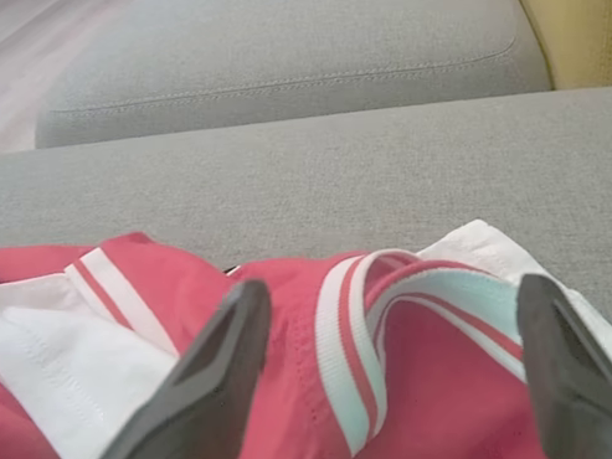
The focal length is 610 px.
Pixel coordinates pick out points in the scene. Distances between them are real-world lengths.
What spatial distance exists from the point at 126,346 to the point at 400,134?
0.240m

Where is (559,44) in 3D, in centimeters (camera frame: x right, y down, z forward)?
(25.3, -18.7, 59.0)

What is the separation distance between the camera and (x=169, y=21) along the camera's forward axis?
0.752 m

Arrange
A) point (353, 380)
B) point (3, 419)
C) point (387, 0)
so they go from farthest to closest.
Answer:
point (387, 0) > point (3, 419) > point (353, 380)

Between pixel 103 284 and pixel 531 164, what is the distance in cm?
23.0

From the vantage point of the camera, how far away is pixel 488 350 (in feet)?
0.550

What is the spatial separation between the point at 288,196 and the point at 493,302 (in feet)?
0.677

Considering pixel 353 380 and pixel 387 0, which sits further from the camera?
pixel 387 0

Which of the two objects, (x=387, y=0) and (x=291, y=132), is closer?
(x=291, y=132)

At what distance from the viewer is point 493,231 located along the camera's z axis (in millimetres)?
263

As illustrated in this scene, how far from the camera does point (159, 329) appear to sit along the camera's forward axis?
0.246 metres

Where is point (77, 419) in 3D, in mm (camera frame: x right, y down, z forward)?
(-74, 63, 209)

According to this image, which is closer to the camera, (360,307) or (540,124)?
(360,307)

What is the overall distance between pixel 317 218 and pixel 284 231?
19mm

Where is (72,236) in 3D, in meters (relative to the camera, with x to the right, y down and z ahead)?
(-0.132, 0.004, 0.369)

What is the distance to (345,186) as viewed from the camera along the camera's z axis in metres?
0.351

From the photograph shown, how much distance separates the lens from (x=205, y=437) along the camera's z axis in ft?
0.260

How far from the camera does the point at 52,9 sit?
2.519 metres

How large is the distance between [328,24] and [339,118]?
0.253 metres

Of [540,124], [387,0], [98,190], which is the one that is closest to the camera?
[540,124]

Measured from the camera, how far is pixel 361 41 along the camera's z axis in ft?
2.056

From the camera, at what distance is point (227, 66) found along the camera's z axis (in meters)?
0.652

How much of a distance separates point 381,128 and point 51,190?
0.742 ft
